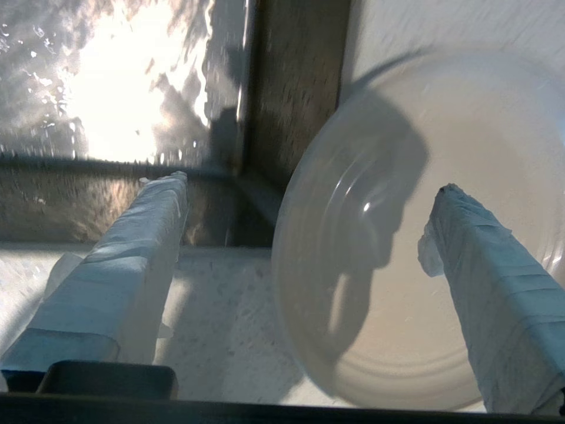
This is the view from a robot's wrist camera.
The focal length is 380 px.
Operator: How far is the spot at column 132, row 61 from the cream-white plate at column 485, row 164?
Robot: 12.6 in
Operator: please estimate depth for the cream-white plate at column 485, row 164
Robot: 8.6 in
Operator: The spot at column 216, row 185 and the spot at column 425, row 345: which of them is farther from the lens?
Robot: the spot at column 216, row 185
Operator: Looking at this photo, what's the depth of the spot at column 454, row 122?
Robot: 8.4 in
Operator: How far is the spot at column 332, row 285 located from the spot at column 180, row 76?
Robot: 10.8 in
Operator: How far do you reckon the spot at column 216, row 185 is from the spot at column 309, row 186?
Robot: 7.8 in
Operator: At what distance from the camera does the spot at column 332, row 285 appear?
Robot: 8.2 in
